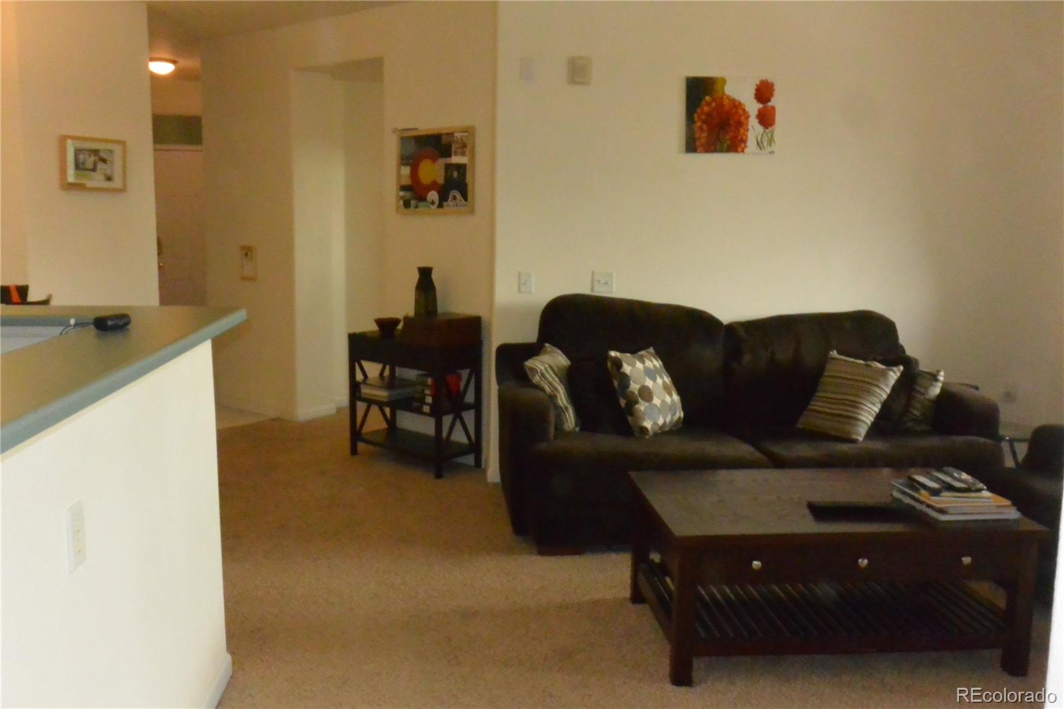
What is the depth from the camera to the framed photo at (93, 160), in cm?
510.4
